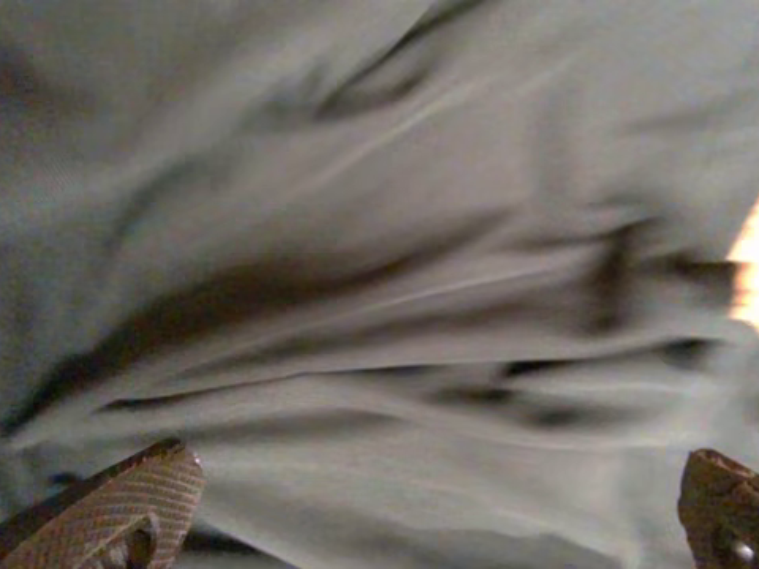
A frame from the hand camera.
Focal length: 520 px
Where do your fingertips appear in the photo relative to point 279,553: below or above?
above
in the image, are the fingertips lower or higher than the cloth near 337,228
lower
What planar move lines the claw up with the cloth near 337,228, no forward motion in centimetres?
4.0 cm to the left, then 0.3 cm up
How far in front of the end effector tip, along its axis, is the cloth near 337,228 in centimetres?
12.2 cm
